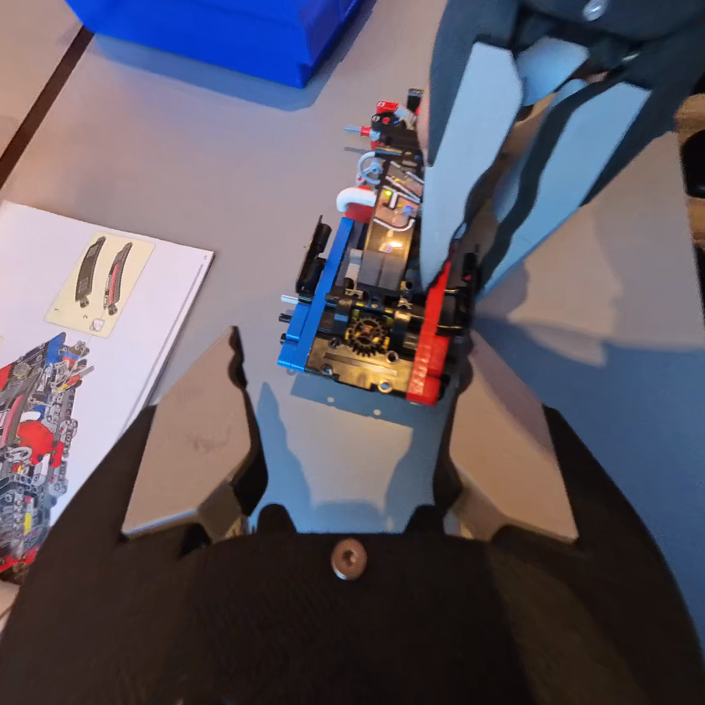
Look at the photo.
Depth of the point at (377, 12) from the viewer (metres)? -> 0.311 m
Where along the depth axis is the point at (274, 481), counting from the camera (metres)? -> 0.191 m
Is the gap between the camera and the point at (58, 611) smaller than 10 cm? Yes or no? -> yes
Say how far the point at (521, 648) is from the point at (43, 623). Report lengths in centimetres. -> 7.1 cm
